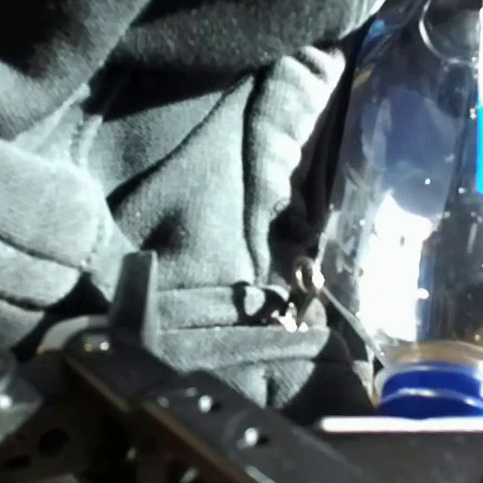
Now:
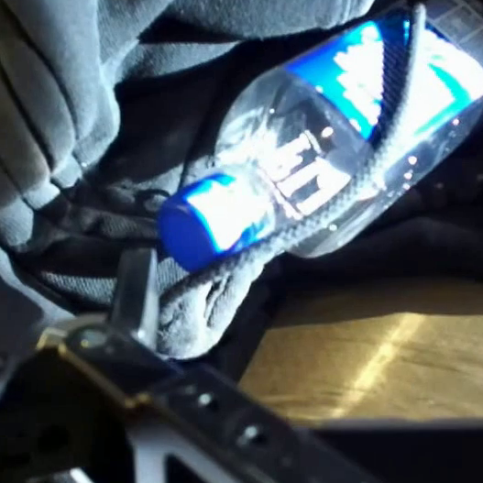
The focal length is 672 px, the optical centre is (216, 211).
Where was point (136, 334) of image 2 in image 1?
on the gripper
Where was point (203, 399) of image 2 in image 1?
on the gripper
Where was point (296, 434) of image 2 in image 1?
on the gripper
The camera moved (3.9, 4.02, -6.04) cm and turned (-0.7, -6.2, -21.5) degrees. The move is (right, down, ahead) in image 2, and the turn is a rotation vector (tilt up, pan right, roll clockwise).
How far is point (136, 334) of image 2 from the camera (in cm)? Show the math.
Same point in image 1: it moves with the camera, so can't triangulate
Estimated depth: about 12.4 cm
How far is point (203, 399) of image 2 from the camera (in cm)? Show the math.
Same point in image 1: it moves with the camera, so can't triangulate
Estimated depth: about 9.3 cm
